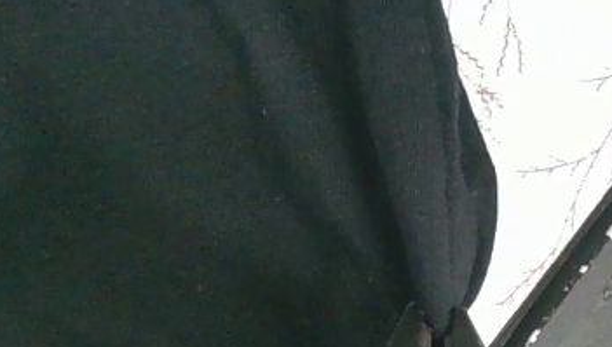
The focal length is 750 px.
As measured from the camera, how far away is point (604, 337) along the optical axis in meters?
0.214

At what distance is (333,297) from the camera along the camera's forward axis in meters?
0.185

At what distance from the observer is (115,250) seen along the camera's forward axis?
0.185 m

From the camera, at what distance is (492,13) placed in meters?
0.213

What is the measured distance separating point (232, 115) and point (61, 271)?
53 mm

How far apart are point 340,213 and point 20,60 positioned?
79 mm

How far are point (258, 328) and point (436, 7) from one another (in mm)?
92

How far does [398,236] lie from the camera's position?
178mm

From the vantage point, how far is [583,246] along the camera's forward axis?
21.6 cm

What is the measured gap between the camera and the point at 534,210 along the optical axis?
8.40 inches

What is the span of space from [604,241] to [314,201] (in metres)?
0.094

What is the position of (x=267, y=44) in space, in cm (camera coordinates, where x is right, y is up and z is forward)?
(-0.8, 3.1, 19.0)

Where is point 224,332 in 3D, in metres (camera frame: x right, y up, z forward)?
(-0.019, -0.039, 0.187)

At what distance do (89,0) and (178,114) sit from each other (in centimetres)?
3.2

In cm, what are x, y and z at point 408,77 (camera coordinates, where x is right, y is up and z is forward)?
(2.5, 2.3, 18.1)

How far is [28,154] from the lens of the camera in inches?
7.21

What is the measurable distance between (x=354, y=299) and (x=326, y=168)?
3.3 cm

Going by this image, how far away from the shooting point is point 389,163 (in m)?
0.176
